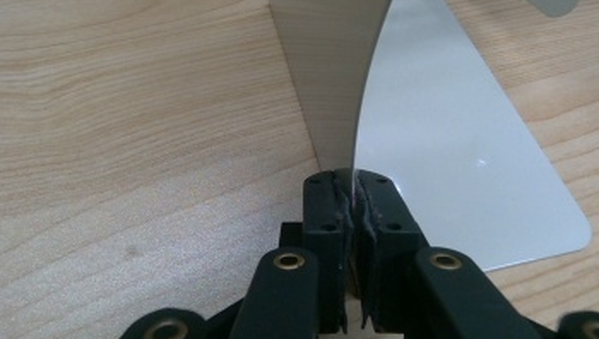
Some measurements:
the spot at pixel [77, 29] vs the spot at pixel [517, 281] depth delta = 42 mm.
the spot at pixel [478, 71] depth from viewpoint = 160 mm.
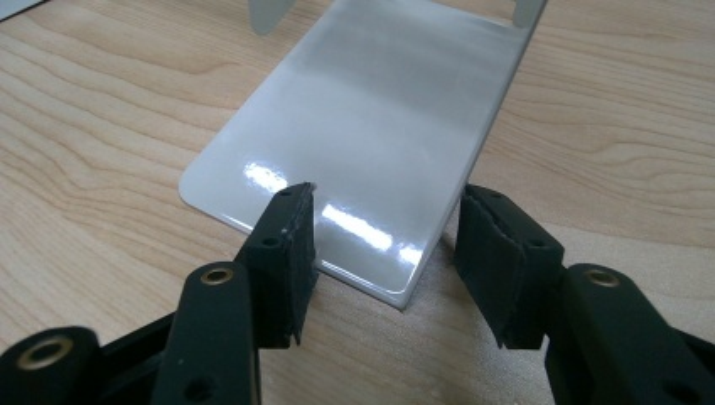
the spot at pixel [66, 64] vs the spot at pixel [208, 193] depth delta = 35 mm.
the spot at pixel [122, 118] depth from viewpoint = 140 mm.
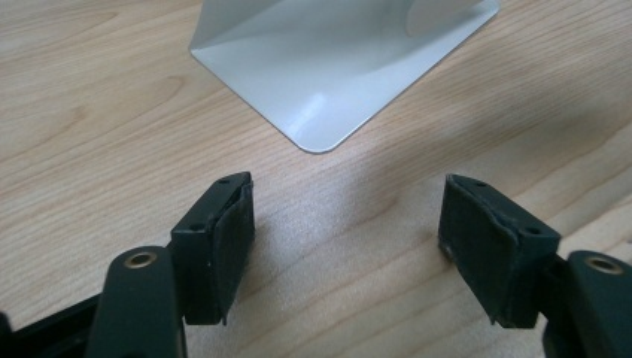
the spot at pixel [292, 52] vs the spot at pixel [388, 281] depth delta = 51 mm.
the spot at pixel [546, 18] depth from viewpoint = 165 mm.
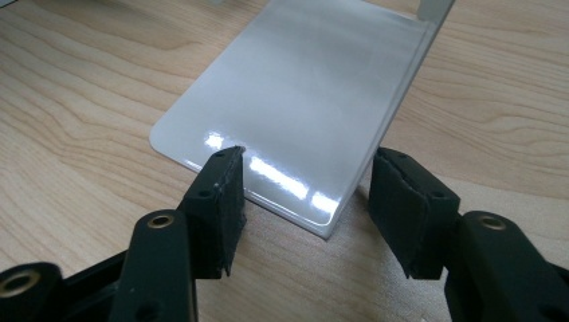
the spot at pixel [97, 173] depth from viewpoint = 115 mm.
